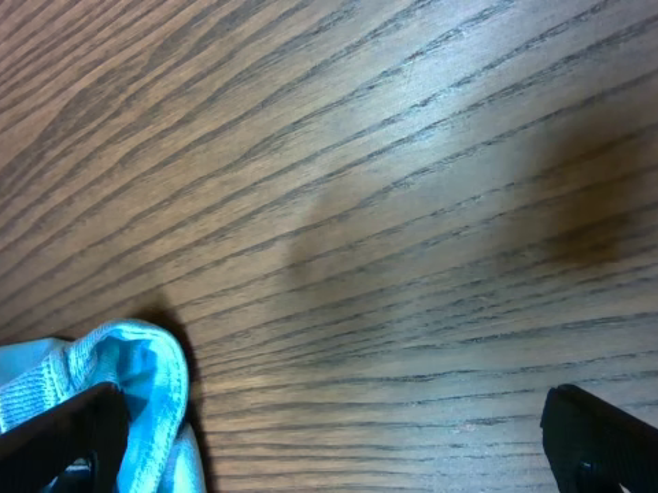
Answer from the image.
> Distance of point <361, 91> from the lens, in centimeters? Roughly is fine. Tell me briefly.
Point <361, 91> sits 13 cm from the camera.
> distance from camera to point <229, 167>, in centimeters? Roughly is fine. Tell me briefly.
Looking through the camera, point <229, 167> is about 15 cm away.
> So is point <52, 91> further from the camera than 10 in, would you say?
no
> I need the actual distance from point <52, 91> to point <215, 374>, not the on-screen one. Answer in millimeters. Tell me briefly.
distance from point <52, 91> to point <215, 374> is roughly 124 mm
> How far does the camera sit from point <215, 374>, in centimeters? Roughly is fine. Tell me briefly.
The depth of point <215, 374> is 18 cm.
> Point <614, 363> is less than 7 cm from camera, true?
no
